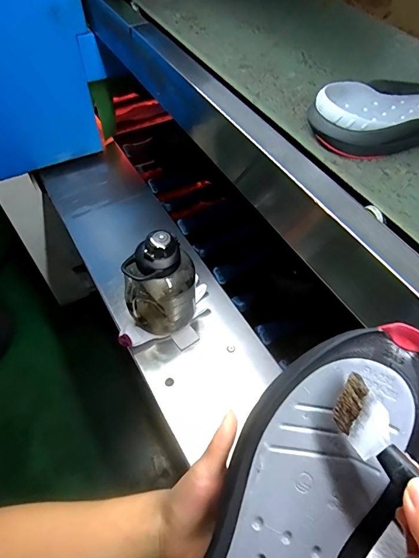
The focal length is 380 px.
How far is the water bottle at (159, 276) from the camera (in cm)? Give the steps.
Opposite edges: (158, 229), (158, 336)
Physical size ≈ 19.9 cm
Size in pixels = 336 − 229 = 107 px
Distance from the camera = focal length × physical size / size in pixels = 380 × 19.9 / 107 = 70.7 cm
